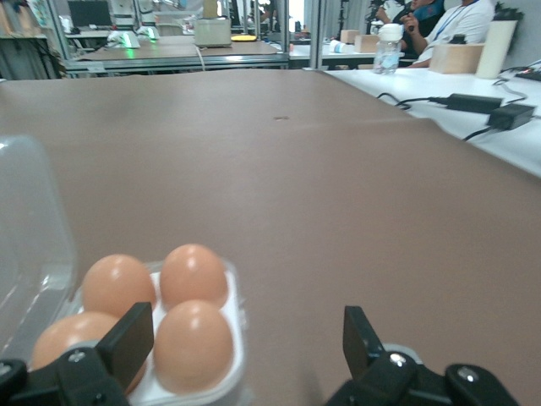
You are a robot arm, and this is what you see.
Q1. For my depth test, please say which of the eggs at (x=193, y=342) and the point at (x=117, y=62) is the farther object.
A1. the point at (x=117, y=62)

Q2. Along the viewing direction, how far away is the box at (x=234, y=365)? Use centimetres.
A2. 16.3 centimetres

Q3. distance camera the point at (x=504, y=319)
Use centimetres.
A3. 22.9 centimetres

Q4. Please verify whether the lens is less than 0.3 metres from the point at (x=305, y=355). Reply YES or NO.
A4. YES

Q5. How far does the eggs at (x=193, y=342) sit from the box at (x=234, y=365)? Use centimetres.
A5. 3.0 centimetres

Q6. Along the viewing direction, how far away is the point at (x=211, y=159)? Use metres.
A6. 0.488 metres

